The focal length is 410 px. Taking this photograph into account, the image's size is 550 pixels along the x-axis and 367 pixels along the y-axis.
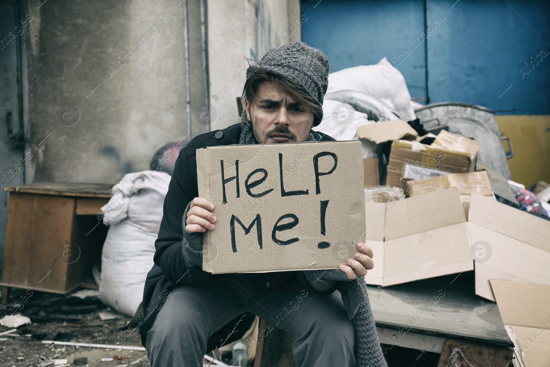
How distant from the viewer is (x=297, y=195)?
3.74 feet

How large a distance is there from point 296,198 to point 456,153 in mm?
1806

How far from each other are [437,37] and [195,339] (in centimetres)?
531

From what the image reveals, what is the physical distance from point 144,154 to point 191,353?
268 cm

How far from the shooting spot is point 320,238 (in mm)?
1140

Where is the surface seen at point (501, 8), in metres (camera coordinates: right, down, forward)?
(2.93, -2.26, 5.29)

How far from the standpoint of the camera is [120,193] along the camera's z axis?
2.71 m

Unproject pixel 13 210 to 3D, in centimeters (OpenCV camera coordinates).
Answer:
(-190, 20, 298)

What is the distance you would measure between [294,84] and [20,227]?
8.42ft

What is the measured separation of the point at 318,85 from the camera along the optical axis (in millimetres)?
1408

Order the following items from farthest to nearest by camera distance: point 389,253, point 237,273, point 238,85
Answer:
point 238,85
point 389,253
point 237,273

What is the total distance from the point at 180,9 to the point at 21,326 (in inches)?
104

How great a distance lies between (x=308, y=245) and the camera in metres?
1.14

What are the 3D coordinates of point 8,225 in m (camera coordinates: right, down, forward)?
(-1.93, 0.30, 2.97)

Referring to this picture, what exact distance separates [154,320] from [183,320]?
0.13m

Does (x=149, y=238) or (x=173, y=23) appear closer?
(x=149, y=238)

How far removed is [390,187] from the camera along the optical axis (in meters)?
2.58

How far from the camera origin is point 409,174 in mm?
2674

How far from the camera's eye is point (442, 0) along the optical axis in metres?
5.32

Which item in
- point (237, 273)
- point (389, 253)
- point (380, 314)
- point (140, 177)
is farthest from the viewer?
point (140, 177)

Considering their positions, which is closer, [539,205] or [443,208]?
[443,208]

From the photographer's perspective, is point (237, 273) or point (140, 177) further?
point (140, 177)

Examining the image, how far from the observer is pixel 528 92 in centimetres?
534
